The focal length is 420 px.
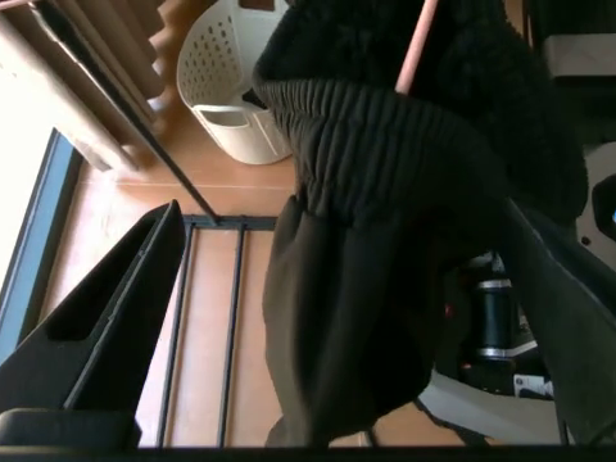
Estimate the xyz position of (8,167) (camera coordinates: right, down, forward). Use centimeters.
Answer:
(-91.8, -19.5, 127.2)

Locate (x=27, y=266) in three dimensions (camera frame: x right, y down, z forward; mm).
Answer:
(-878, 110, 1300)

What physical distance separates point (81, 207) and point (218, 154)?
49.9cm

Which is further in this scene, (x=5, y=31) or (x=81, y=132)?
(x=81, y=132)

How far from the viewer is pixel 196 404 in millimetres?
1176

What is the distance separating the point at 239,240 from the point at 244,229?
4.1 cm

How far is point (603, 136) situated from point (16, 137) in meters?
1.506

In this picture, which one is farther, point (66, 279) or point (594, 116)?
point (66, 279)

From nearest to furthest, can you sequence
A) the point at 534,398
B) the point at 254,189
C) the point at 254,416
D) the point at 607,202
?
the point at 607,202 → the point at 534,398 → the point at 254,416 → the point at 254,189

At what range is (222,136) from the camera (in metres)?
1.222

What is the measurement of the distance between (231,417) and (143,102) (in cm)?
98.3

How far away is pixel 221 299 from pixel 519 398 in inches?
32.37

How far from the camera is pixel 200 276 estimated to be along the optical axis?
1294mm

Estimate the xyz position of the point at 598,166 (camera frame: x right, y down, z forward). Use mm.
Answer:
(266, -59, 377)

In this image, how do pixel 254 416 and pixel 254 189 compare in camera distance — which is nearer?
pixel 254 416

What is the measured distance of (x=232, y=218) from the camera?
1.333 meters

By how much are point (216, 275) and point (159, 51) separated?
892 millimetres

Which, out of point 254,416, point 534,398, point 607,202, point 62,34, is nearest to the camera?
point 607,202

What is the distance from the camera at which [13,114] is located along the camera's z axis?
128.8 cm

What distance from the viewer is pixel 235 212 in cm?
135.5

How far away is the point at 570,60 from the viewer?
40.1cm

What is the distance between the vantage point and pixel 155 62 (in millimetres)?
1542

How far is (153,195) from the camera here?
1406mm
